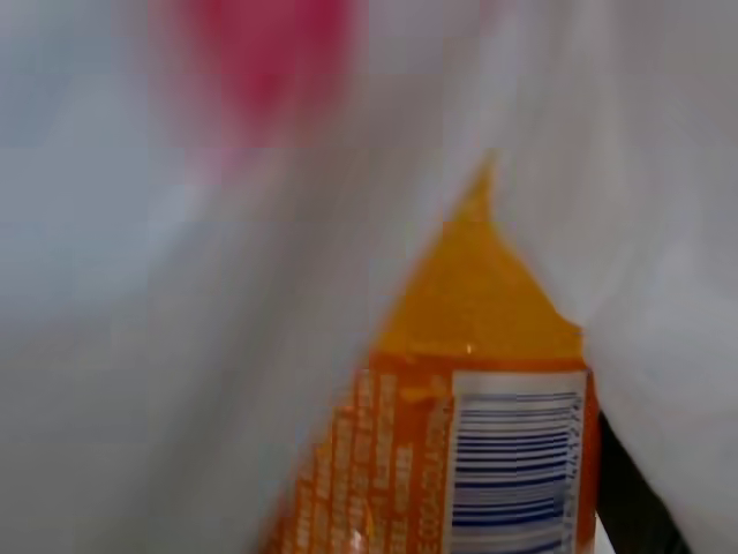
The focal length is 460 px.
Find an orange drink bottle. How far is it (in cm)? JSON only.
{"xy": [484, 347], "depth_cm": 6.8}
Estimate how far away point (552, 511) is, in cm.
6.5
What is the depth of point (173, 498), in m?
0.07
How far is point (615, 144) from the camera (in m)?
0.10
